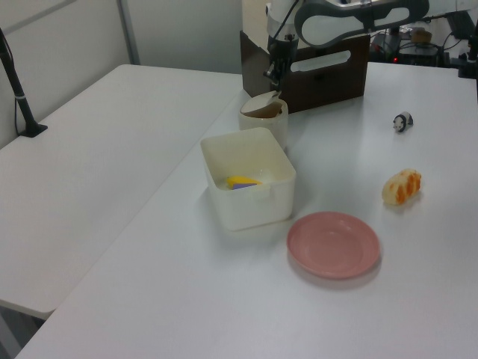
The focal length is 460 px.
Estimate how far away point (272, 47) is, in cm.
111.8
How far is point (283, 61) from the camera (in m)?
1.167
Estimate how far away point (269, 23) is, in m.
1.075
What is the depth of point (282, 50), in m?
1.109
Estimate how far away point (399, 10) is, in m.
0.879
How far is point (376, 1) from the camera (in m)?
0.888
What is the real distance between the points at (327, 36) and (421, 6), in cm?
18.4
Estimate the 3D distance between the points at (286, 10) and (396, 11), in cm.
24.7
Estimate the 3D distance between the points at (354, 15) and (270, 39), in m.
0.256
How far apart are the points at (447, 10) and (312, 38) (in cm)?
26.4
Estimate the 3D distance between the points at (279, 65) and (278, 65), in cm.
0.9
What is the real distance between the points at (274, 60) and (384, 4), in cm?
32.6
